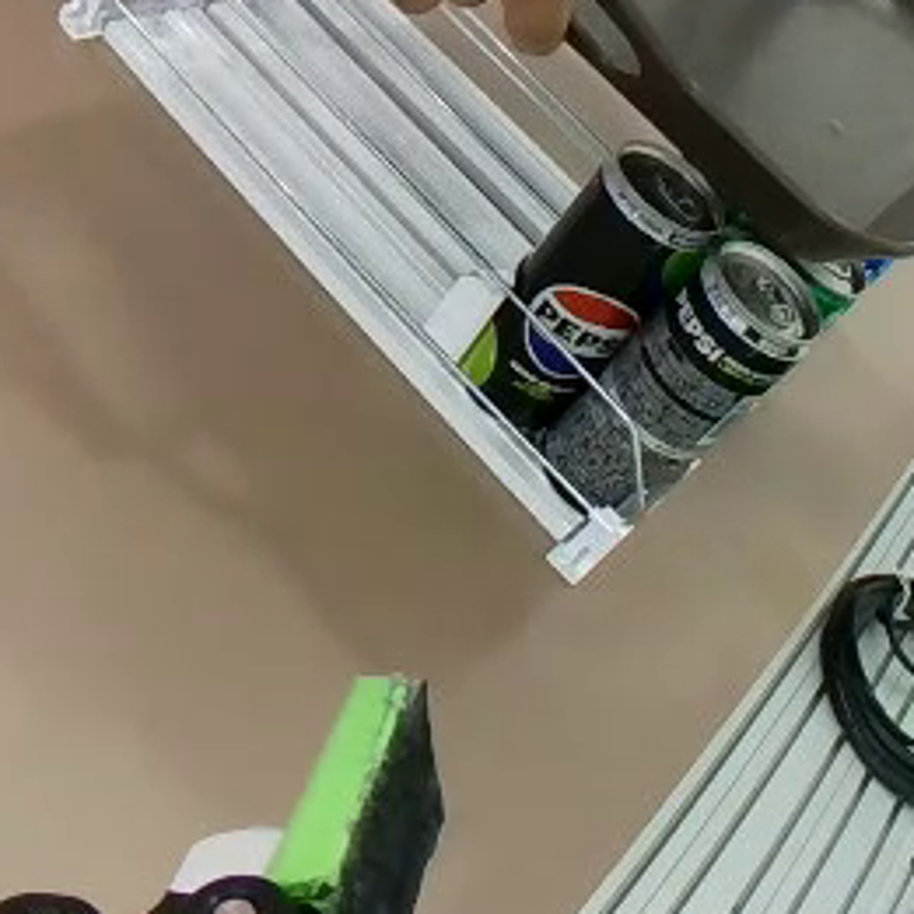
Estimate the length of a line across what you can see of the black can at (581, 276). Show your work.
True span ~ 5.1 cm
Edges: (544, 243), (636, 324)
Span in pixels = sqrt((636 - 544)**2 + (324 - 243)**2) = 123 px
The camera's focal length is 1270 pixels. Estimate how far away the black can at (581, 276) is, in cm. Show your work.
Distance = focal length * true span / span in pixels = 1270 * 5.1 / 123 = 52.7 cm
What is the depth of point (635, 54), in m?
0.444
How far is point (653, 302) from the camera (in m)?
0.518
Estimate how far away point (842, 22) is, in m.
0.624
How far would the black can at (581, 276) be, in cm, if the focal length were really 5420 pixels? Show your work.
Distance = focal length * true span / span in pixels = 5420 * 5.1 / 123 = 224.7 cm
